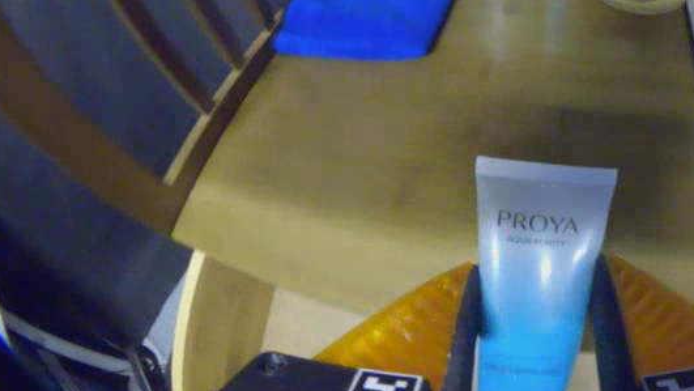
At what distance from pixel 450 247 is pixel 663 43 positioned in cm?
21.8

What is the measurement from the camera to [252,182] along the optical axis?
286mm

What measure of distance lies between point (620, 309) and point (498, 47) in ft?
0.76

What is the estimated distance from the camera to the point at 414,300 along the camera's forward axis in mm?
130

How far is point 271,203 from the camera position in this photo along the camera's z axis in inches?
10.73

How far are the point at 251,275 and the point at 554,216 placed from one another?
19.4 centimetres

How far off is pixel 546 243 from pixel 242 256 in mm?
196

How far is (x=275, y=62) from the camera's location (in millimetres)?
338

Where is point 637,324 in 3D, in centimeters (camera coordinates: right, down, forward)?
(6.9, 4.5, 8.8)

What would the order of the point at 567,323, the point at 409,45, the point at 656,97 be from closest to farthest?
the point at 567,323 < the point at 656,97 < the point at 409,45

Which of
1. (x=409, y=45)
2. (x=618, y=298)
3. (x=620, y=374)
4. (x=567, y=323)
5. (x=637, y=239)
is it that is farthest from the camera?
(x=409, y=45)

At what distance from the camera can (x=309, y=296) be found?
23.6 centimetres

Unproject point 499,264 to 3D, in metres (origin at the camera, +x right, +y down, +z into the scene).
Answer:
(0.047, 0.027, 0.130)

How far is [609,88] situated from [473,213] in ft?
0.42

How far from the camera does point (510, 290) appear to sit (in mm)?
130

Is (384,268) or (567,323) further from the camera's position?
(384,268)

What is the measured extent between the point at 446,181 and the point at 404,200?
27 mm

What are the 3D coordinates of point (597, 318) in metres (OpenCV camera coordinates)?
(0.070, 0.048, 0.109)

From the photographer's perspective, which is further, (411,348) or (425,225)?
(425,225)

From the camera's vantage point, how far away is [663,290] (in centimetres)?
9.9

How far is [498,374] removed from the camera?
0.443 ft

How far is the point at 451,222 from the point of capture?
0.723ft

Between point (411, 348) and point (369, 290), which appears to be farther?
point (369, 290)
